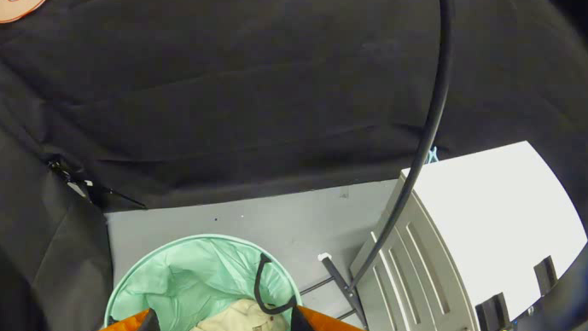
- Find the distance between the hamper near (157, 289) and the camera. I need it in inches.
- That's 21.2 in.
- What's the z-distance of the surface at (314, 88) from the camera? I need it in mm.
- Close to 771 mm.
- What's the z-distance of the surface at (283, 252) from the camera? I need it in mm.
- Looks like 979 mm.
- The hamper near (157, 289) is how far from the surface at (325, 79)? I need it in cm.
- Around 78.8 cm.
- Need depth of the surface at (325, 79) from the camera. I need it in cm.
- Around 75.8 cm.
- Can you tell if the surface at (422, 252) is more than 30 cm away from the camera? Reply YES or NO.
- YES
